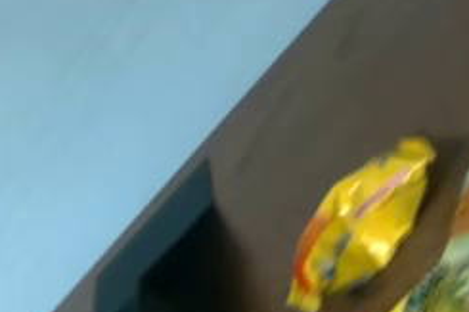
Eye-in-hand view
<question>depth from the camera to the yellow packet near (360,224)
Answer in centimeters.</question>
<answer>~33.9 centimeters.</answer>
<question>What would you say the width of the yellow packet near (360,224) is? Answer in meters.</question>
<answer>~0.047 meters.</answer>
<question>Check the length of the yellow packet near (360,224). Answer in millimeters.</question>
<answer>~114 millimeters.</answer>
